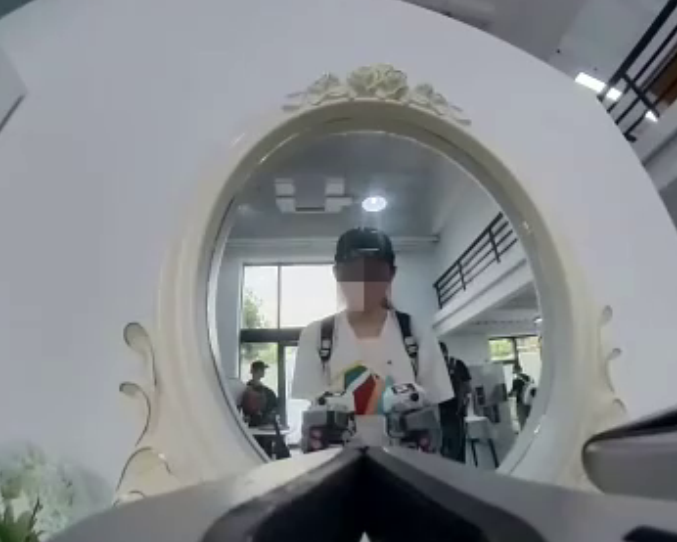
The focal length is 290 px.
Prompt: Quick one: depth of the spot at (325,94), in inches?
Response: approx. 16.9 in

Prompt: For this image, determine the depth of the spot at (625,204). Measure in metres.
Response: approx. 0.451 m

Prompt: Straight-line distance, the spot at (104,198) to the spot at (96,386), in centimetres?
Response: approx. 26.6 cm

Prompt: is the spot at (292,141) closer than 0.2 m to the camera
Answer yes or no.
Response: no

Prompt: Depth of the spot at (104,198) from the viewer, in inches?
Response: approx. 14.5 in

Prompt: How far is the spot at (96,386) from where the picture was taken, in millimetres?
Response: approx. 257 mm

